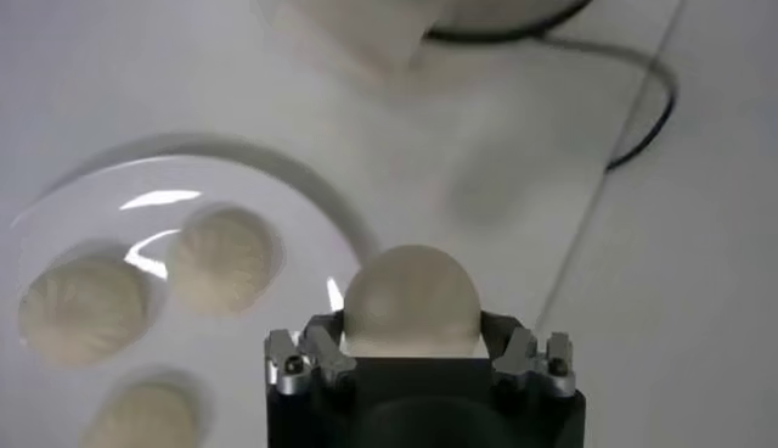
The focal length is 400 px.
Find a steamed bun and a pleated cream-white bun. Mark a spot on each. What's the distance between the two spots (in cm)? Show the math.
Steamed bun: pixel (220, 251), depth ≈ 37.3 cm
Pleated cream-white bun: pixel (82, 307), depth ≈ 34.5 cm
Gap across the image ≈ 12.0 cm
Depth gap = 37.3 - 34.5 = 2.8 cm
Straight-line distance = √(gap across the image² + depth gap²) = √(12.0² + 2.8²) = 12.3 cm
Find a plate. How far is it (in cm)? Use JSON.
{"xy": [117, 213], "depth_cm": 34.5}
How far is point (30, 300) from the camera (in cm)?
33.2
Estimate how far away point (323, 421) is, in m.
0.126
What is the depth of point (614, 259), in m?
0.502
